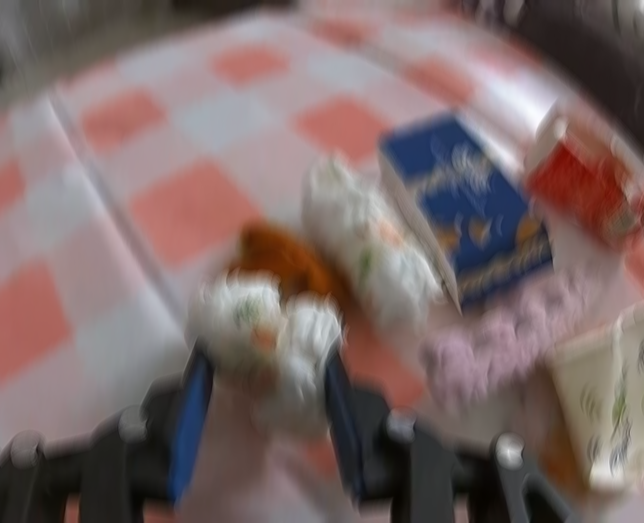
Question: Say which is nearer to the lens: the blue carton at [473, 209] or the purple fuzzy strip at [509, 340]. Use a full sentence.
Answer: Depth-wise, of the blue carton at [473, 209] and the purple fuzzy strip at [509, 340], the nearer is the purple fuzzy strip.

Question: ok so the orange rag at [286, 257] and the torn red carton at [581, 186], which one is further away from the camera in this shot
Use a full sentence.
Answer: Seen from the camera, of the orange rag at [286, 257] and the torn red carton at [581, 186] the further one is the torn red carton.

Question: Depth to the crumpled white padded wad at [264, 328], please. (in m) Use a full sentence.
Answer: The camera sees the crumpled white padded wad at [264, 328] at a depth of 0.11m.

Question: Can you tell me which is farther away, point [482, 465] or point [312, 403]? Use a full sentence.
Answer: Of point [482, 465] and point [312, 403], the more distant from the viewpoint is point [312, 403].

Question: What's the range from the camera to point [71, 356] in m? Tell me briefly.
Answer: Point [71, 356] lies at roughly 0.13m from the camera.

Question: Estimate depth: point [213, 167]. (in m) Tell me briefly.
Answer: The camera is separated from point [213, 167] by 0.20m.

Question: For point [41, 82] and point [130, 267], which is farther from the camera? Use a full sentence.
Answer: Between point [41, 82] and point [130, 267], the one lying at greater depth is point [41, 82].

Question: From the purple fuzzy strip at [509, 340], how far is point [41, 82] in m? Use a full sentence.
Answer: Measured in 3D, the distance from the purple fuzzy strip at [509, 340] to point [41, 82] is 1.16m.

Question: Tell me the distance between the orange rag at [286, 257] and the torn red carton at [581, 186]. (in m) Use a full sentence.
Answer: The torn red carton at [581, 186] lies at a distance from the orange rag at [286, 257] of about 0.19m.

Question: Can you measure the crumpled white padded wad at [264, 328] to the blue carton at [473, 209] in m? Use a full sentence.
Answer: distance from the crumpled white padded wad at [264, 328] to the blue carton at [473, 209] is roughly 0.12m

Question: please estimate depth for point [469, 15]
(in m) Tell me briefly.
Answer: Point [469, 15] is at a depth of 0.39m.

